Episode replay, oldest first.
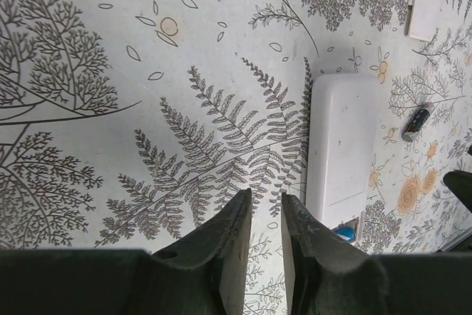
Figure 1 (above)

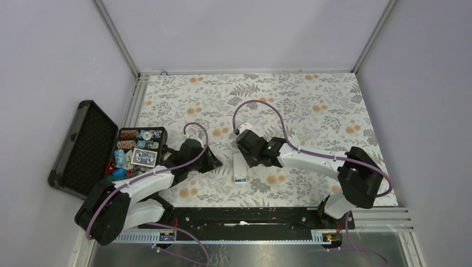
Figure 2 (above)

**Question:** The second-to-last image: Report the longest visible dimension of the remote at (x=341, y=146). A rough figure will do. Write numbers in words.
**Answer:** ten centimetres

